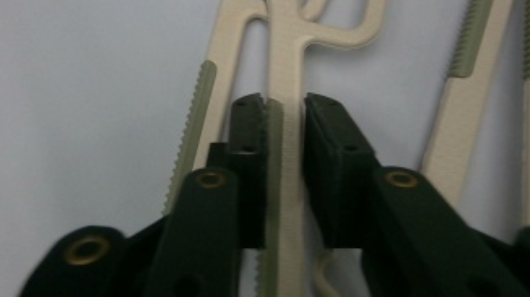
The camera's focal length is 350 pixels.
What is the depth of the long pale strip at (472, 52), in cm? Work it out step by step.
True size ~ 1.2 cm
Edge pixels: (457, 48), (496, 59)
Size in the image = sqrt((496 - 457)**2 + (59 - 48)**2) = 41 px
Distance from the camera = focal length * true size / size in the image = 350 * 1.2 / 41 = 10.2 cm
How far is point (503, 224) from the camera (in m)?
0.082
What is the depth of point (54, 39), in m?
0.129
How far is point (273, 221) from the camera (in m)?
0.083
